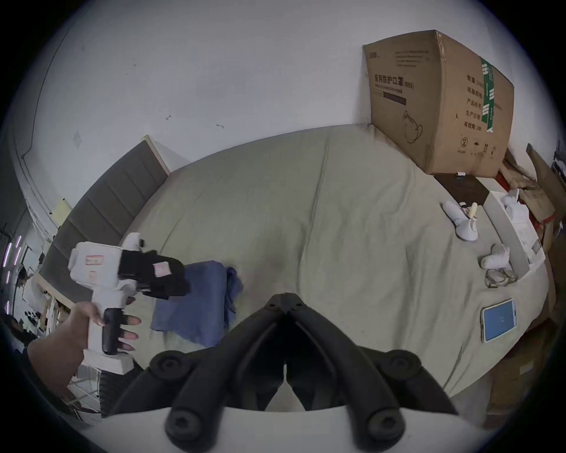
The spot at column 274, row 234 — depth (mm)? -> 399 millimeters
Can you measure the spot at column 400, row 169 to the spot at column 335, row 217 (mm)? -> 328 millimeters
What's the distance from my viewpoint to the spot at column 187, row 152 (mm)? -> 1013 millimeters
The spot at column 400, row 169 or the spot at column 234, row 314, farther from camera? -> the spot at column 400, row 169
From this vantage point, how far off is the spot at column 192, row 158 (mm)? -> 1055 millimeters
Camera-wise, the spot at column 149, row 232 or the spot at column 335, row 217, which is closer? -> the spot at column 335, row 217
